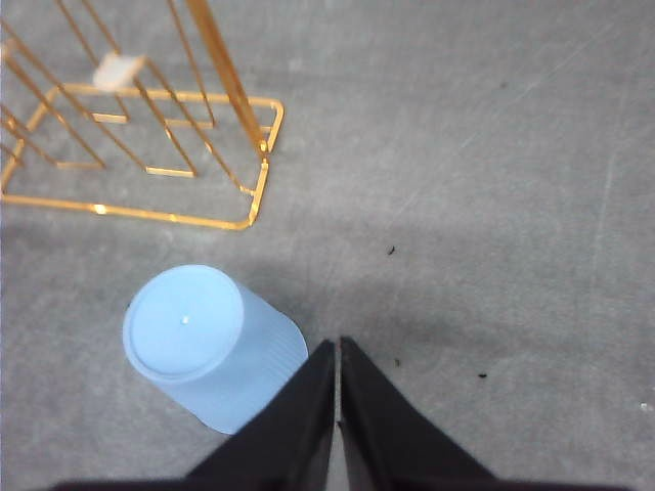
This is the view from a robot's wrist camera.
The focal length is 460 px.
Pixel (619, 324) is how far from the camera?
Pixel (619, 324) sits 29.7 centimeters from the camera.

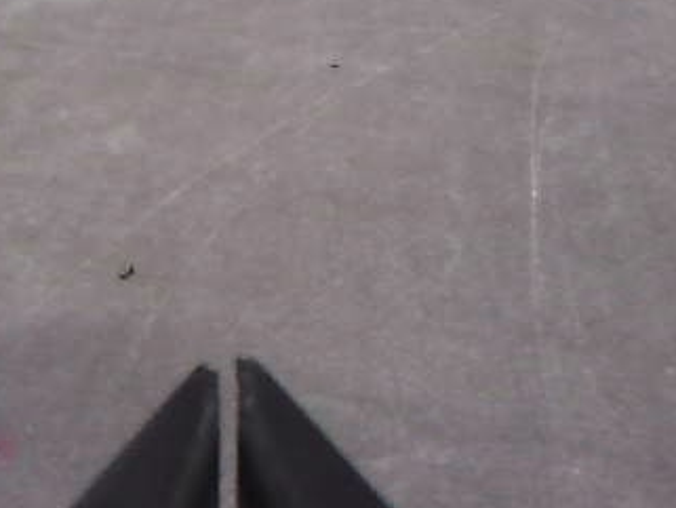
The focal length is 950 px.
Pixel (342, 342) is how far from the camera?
Pixel (342, 342) sits 30.0 centimeters from the camera.

